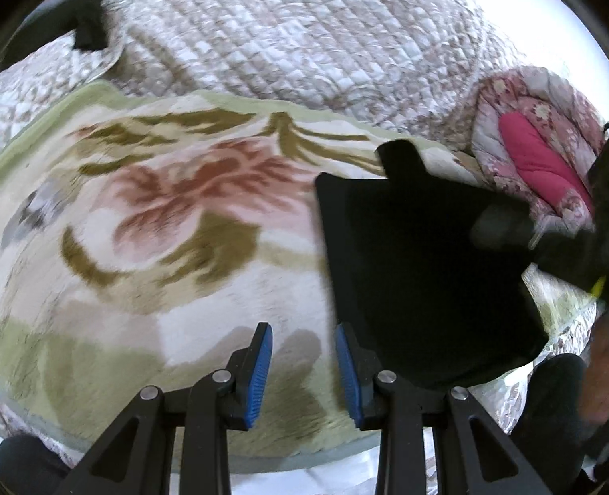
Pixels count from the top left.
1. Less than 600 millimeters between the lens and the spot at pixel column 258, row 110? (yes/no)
yes
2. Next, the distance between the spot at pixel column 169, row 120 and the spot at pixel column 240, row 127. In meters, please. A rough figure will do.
0.10 meters
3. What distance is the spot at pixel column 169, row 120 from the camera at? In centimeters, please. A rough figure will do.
25 centimeters
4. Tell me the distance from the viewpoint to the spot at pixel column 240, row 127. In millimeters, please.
303 millimeters
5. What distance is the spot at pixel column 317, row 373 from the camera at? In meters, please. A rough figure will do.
0.12 meters
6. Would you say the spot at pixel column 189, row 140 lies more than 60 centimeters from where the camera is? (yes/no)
no
